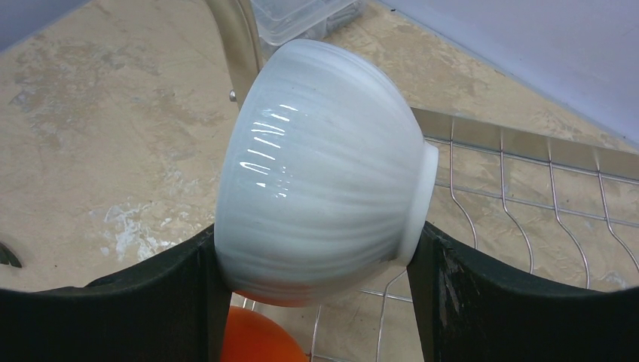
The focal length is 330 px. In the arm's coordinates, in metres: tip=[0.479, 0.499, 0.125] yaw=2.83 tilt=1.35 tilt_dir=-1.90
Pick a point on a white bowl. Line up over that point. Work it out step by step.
White bowl: at (327, 181)
Spot straight below the gripper: (322, 219)
Gap right in the image ≈ -0.003 m
Gap up in the image ≈ -0.008 m, after correcting for the viewing angle (in raw pixels, the point is above the landing spot)
Image right, in the arm's axes = (cos(yaw), sin(yaw)) = (cos(2.83), sin(2.83)) = (-0.952, 0.307)
Image up, in the arm's axes = (-sin(yaw), cos(yaw)) = (-0.307, -0.952)
Move = gap right × image right + gap up × image up = -0.003 × (-0.952, 0.307) + (-0.008) × (-0.307, -0.952) = (0.005, 0.007) m
Goal = tip + move = (0.479, 0.499) + (0.005, 0.007) = (0.484, 0.506) m
Length of the move = √(0.005² + 0.007²) = 0.009 m
Lined up to begin with (within 0.02 m)? 0.009 < 0.02, so yes
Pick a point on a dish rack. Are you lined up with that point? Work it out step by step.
Dish rack: at (588, 173)
Spot straight below the gripper: (322, 219)
Gap right in the image ≈ 0.257 m
Gap up in the image ≈ 0.092 m
Image right, in the arm's axes = (cos(yaw), sin(yaw)) = (cos(2.83), sin(2.83)) = (-0.952, 0.307)
Image up, in the arm's axes = (-sin(yaw), cos(yaw)) = (-0.307, -0.952)
Move = gap right × image right + gap up × image up = 0.257 × (-0.952, 0.307) + 0.092 × (-0.307, -0.952) = (-0.273, -0.009) m
Goal = tip + move = (0.479, 0.499) + (-0.273, -0.009) = (0.206, 0.490) m
Length of the move = √((-0.273)² + (-0.009)²) = 0.273 m
Lined up (within 0.02 m)? 0.273 ≥ 0.02, so no
